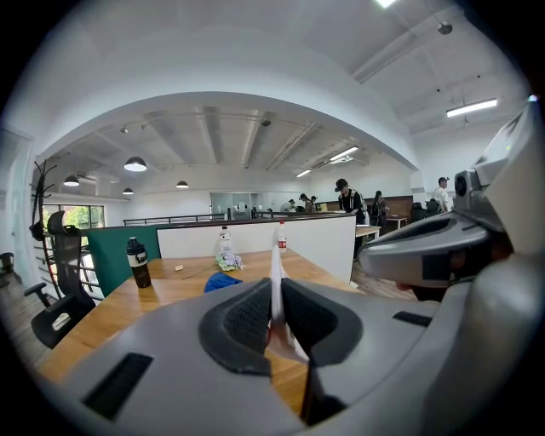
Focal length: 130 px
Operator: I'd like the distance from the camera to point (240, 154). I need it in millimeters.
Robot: Approx. 4741mm
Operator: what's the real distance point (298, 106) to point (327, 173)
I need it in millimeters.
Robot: Approx. 4916mm
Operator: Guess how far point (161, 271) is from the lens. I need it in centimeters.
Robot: Approx. 53.3cm
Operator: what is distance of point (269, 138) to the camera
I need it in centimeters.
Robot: Approx. 375.3cm
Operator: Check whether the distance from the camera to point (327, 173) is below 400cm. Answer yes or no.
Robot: No
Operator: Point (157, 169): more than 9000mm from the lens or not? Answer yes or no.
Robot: No
